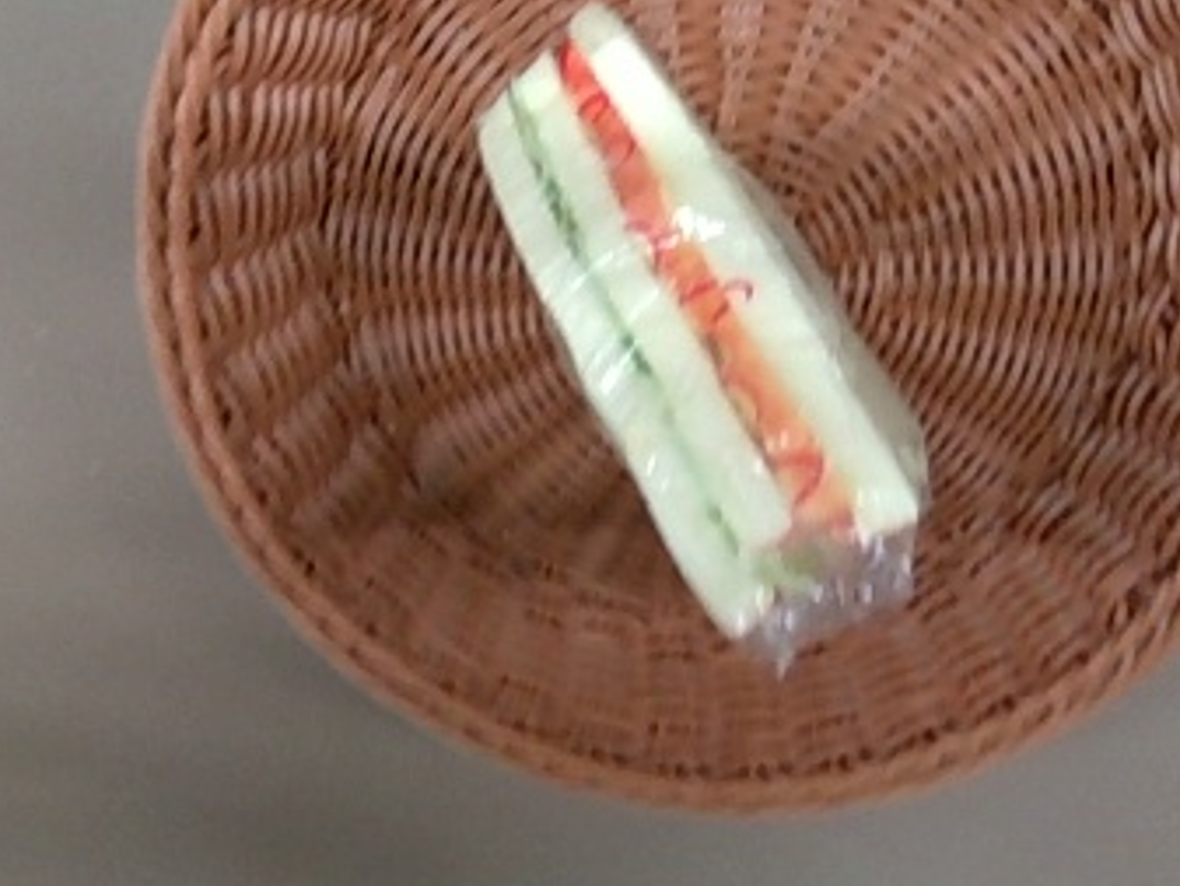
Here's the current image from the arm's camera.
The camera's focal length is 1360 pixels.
Operator: How wide does the sandwich measure?
Robot: 0.057 m
Operator: How much distance separates the camera from the basket?
Robot: 0.345 m
Operator: Measure how far the sandwich at (698, 351) and the basket at (1157, 159) are from each other.
Robot: 0.145 m
